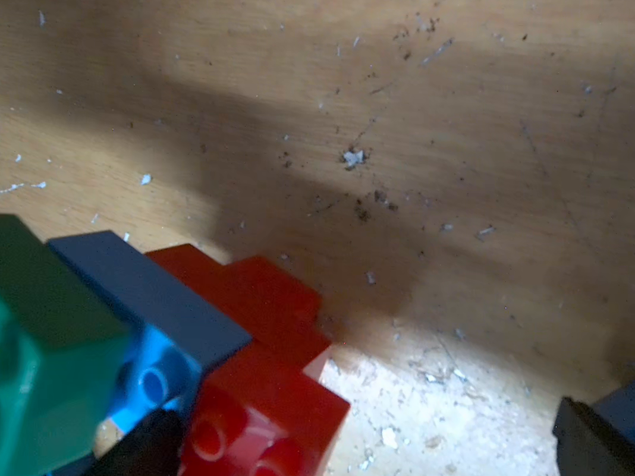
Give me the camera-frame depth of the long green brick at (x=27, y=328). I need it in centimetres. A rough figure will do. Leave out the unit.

9

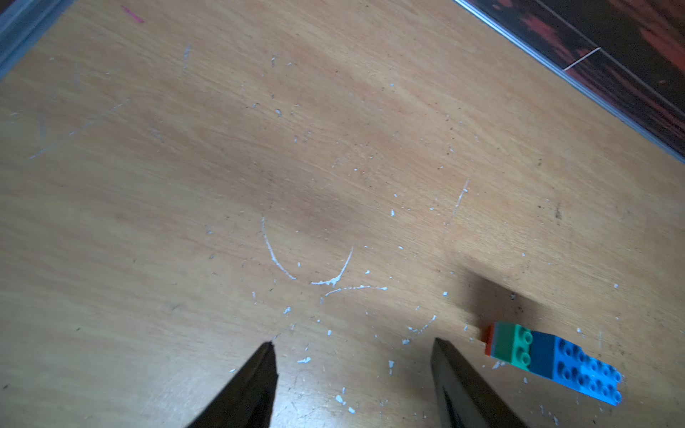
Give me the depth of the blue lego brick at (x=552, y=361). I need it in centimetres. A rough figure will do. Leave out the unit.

21

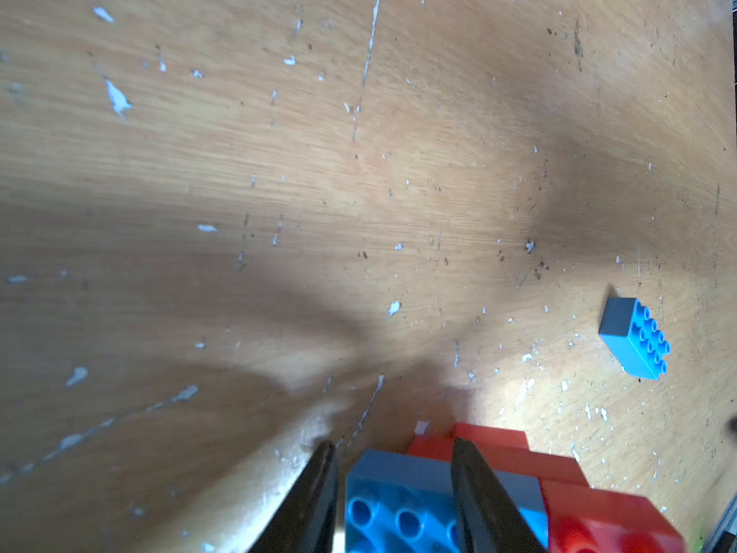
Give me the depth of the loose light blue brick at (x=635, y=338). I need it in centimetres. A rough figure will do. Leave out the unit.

21

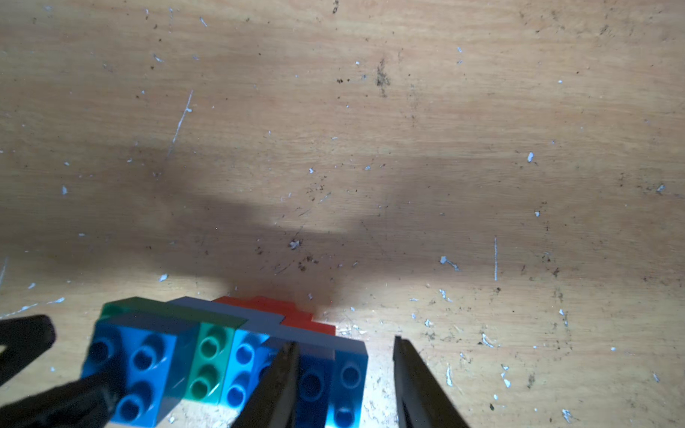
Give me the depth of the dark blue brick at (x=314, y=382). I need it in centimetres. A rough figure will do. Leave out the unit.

9

